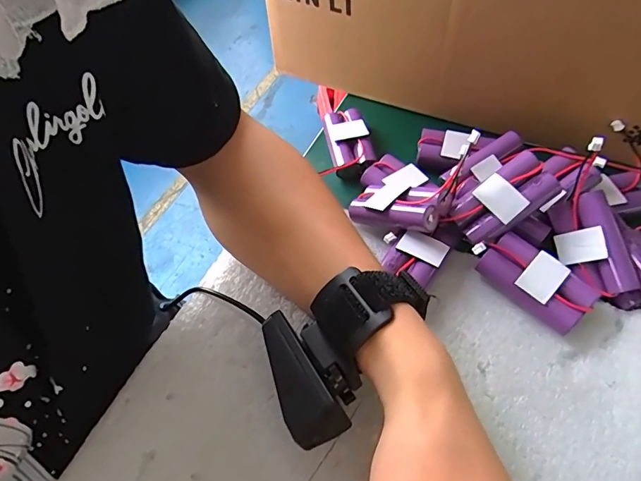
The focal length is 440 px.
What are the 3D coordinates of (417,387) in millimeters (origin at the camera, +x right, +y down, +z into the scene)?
(40, 60, 180)

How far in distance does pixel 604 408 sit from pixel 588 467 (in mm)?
34

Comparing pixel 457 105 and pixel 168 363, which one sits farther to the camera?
pixel 457 105

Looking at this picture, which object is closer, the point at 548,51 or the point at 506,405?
the point at 506,405

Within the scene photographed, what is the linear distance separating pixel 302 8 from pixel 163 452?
346 mm

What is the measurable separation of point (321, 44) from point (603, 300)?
0.981 ft

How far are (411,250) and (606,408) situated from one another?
13.9cm

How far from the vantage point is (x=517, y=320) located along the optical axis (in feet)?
0.92

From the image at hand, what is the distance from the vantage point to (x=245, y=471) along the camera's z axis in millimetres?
237

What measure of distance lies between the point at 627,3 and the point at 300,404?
0.30 metres

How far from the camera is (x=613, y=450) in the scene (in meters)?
0.23

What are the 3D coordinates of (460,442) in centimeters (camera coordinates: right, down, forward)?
(5.3, 7.6, 16.6)

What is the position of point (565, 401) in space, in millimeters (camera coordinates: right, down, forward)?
(139, 91, 249)

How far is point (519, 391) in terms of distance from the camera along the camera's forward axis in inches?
10.01

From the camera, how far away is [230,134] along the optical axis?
0.29m

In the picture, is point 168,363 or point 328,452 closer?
point 328,452

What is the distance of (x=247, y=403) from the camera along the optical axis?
25.6 centimetres

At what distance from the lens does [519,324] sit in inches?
11.02

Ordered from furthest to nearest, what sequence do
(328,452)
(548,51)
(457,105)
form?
1. (457,105)
2. (548,51)
3. (328,452)

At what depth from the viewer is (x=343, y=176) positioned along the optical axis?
0.36m

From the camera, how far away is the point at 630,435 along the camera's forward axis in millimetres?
237

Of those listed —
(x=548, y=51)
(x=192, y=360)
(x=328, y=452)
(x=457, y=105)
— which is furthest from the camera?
(x=457, y=105)

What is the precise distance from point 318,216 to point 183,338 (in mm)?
118
